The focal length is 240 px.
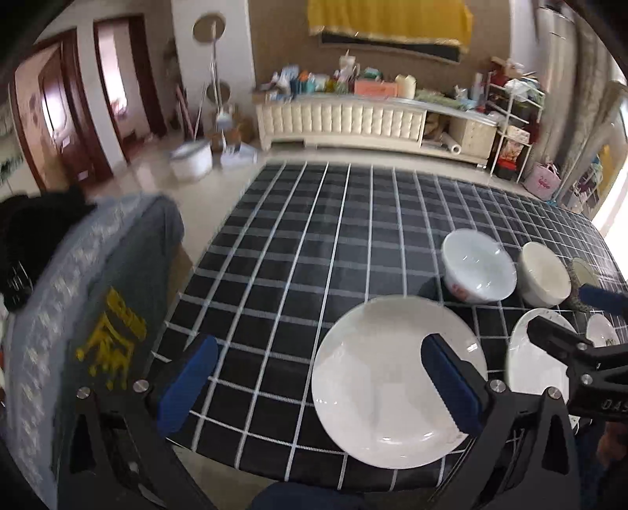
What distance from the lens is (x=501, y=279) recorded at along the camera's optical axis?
25.0 centimetres

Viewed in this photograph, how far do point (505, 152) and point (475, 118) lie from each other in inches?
13.81

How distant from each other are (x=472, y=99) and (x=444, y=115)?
11.82 inches

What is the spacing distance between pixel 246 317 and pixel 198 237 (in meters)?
0.893

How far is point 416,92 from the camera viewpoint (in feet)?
3.967

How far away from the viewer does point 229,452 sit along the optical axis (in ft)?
0.556

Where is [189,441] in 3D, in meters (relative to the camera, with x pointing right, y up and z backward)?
(-0.133, -0.184, -0.172)

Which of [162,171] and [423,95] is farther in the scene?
[162,171]

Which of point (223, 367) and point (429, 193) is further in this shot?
point (429, 193)

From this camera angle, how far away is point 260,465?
0.163 m

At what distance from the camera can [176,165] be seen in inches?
49.69

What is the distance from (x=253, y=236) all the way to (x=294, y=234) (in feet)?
0.210

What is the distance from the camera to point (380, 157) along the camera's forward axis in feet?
4.805

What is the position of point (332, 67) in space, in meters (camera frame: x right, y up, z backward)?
(0.109, 1.442, -1.331)

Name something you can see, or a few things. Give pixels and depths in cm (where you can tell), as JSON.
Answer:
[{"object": "flowered plate", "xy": [534, 365]}, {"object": "checked table", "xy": [298, 243], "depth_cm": 35.1}, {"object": "long cluttered cabinet", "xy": [353, 118], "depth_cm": 134.6}, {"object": "white bowl", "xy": [477, 267], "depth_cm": 28.1}, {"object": "cream bowl", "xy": [544, 275]}, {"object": "white pot", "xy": [192, 159], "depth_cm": 125.3}]

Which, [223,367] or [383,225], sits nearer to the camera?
[223,367]

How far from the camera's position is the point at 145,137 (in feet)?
8.266

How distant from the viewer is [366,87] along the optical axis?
45.97 inches
